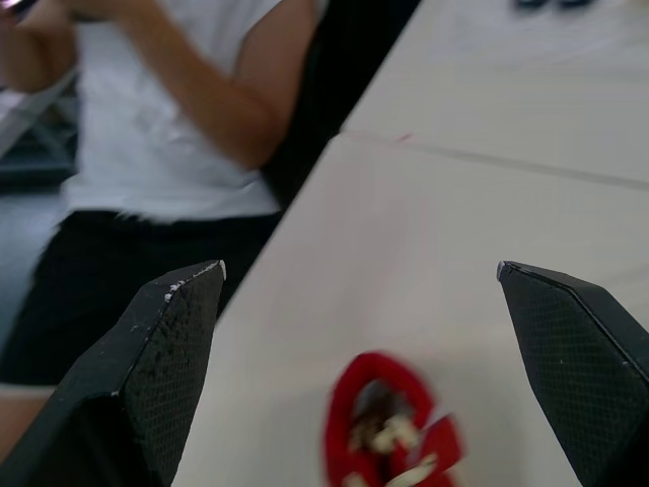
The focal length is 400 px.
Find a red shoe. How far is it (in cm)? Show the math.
Position in the image: (395, 440)
Opposite edges: (328, 420), (452, 420)
Span in pixels = 452 - 328 = 124 px
Physical span ≈ 5.8 cm
Depth = focal length * physical span / span in pixels = 400 * 5.8 / 124 = 18.7 cm
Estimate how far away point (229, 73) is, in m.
0.570
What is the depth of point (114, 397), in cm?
5.5
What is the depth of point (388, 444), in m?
0.187
